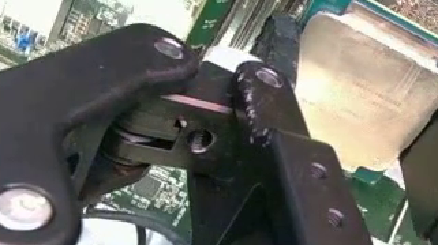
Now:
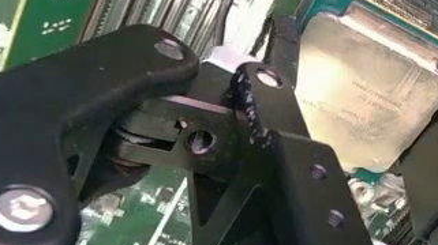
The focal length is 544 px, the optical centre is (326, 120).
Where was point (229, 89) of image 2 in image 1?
on the gripper
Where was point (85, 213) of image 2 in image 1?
hidden
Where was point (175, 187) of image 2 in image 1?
hidden
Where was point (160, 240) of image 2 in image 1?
hidden
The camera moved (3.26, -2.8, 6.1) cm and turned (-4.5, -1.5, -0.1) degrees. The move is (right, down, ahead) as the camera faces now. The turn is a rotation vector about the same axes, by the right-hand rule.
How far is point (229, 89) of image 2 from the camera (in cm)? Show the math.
Match in image 1: it moves with the camera, so can't triangulate
Depth by eye ≈ 11.1 cm
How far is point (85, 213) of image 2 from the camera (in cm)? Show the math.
Match in image 1: hidden, so can't triangulate
Depth by eye ≈ 19.9 cm
